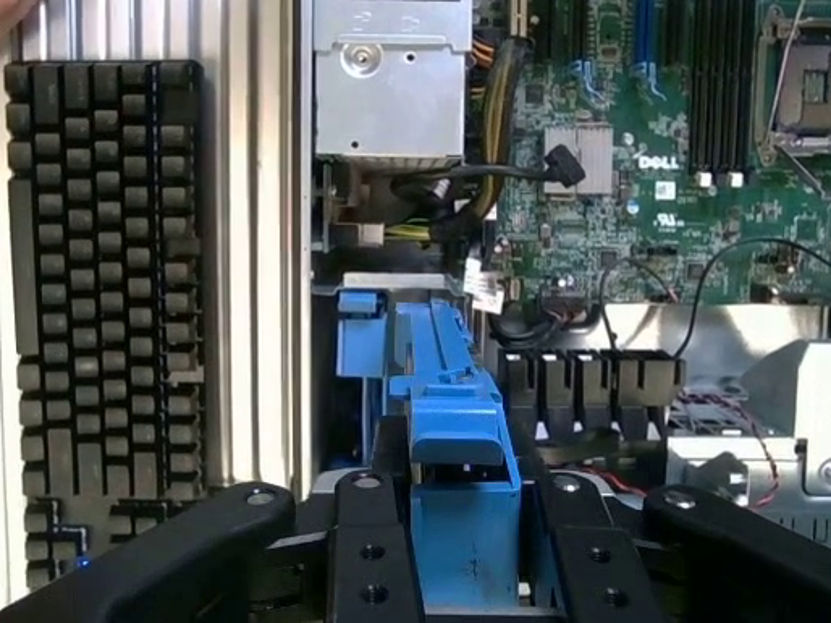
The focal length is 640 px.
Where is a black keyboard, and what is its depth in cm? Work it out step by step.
Pixel: (105, 246)
Edge pixels: (16, 325), (201, 322)
Span in the image = √((201 − 16)² + (325 − 322)²) = 185 px
Actual span ≈ 11.9 cm
Depth = focal length × actual span / span in the image = 640 × 11.9 / 185 = 41.2 cm
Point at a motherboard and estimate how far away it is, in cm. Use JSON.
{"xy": [723, 68], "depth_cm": 41.1}
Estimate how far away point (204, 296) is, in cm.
43.2
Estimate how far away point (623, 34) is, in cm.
41.1
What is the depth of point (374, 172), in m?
0.374
